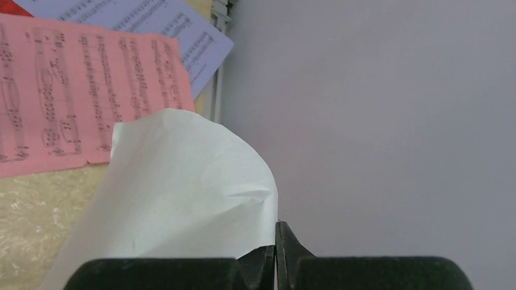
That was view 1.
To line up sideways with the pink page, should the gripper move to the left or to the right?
left
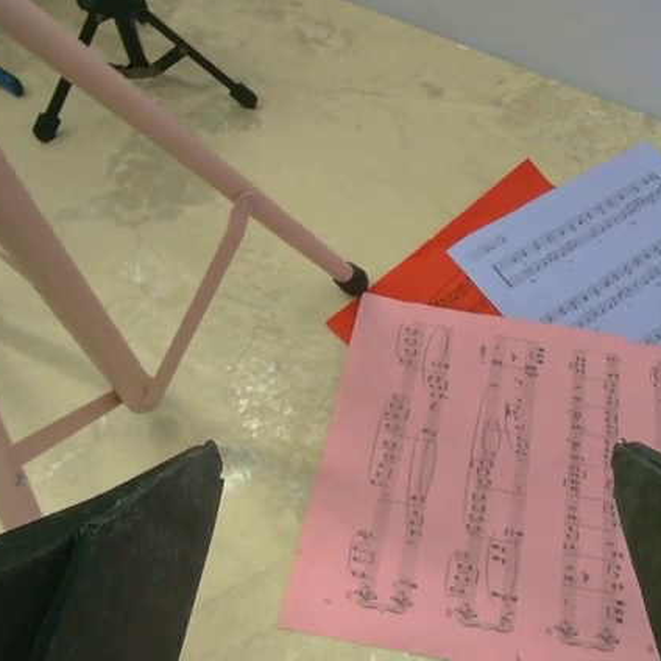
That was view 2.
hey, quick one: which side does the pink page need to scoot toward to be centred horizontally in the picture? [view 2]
left
